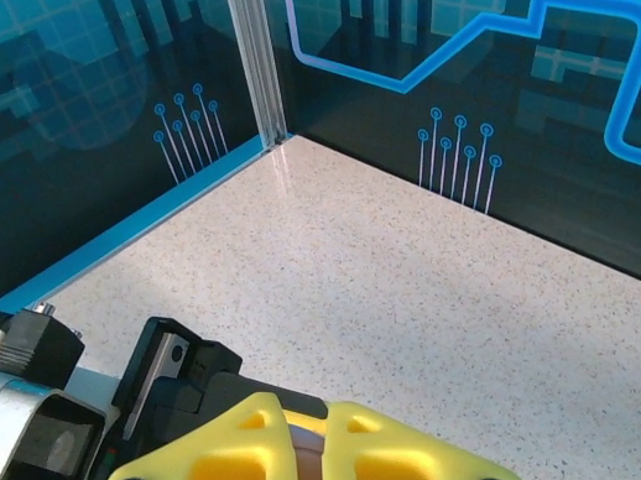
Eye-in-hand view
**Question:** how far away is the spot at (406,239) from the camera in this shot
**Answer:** 26.1 in

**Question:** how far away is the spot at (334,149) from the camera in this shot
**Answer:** 33.2 in

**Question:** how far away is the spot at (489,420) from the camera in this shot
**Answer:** 18.7 in

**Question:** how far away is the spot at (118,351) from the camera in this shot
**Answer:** 22.8 in

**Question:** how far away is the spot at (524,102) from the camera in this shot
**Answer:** 21.9 in

